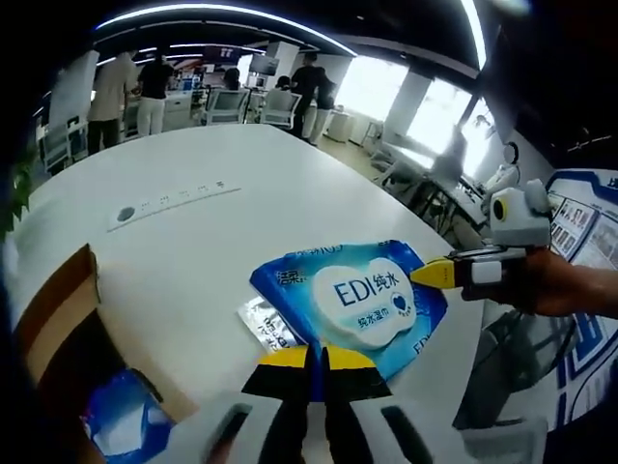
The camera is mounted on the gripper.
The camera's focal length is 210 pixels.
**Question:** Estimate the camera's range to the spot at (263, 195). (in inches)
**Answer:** 15.5

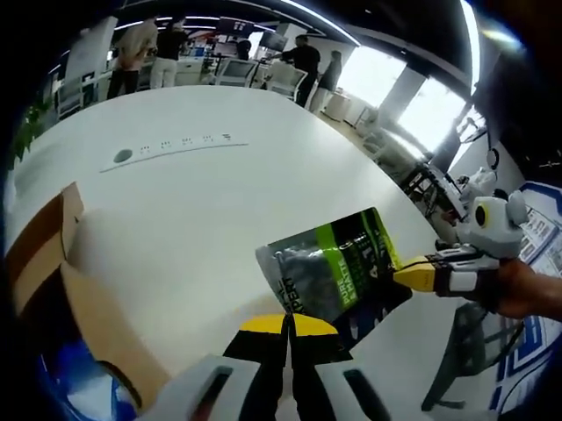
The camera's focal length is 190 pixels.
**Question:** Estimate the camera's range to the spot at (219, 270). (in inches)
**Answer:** 6.8

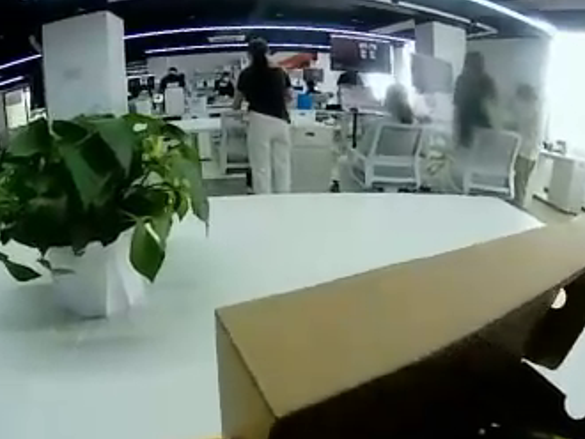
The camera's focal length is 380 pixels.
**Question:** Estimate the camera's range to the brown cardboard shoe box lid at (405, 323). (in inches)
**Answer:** 4.0

